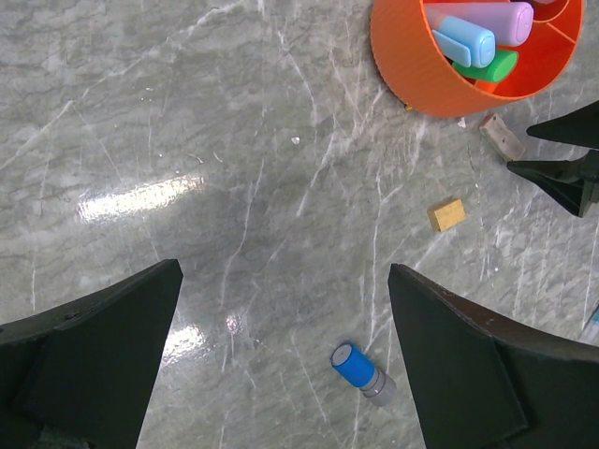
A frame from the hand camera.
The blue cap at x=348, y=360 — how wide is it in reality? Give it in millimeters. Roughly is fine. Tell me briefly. About 26 millimeters.
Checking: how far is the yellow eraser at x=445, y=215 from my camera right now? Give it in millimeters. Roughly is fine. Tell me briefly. About 355 millimeters from the camera.
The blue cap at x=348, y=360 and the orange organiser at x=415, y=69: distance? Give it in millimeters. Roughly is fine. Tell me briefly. Roughly 245 millimeters in a straight line.
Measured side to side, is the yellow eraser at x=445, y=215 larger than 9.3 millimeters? yep
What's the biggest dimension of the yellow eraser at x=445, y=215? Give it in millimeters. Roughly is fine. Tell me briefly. Roughly 35 millimeters.
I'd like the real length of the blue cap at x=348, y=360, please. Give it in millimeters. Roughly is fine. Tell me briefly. Estimated 38 millimeters.
